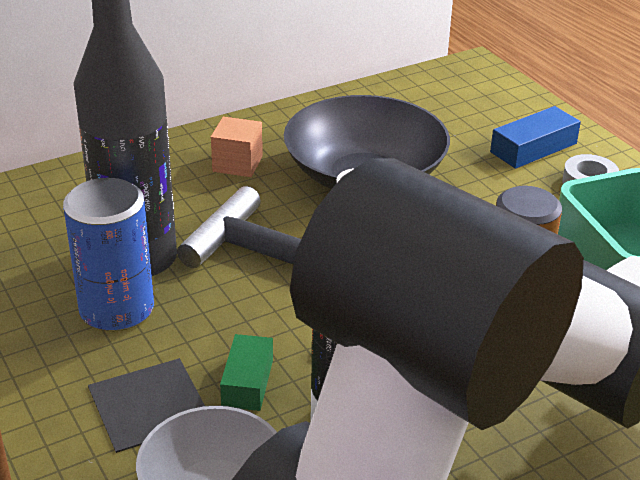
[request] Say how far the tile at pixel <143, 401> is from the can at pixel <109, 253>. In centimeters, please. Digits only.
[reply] 12.4
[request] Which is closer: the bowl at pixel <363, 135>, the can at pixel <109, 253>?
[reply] can
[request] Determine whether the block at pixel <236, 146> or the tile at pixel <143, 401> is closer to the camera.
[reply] tile
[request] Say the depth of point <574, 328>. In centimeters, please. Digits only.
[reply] 60.7
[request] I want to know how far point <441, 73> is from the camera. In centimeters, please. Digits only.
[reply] 135.4
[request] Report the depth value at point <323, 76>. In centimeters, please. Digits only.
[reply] 142.3
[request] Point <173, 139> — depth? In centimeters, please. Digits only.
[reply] 122.0
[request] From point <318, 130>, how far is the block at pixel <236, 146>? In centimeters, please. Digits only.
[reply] 10.2
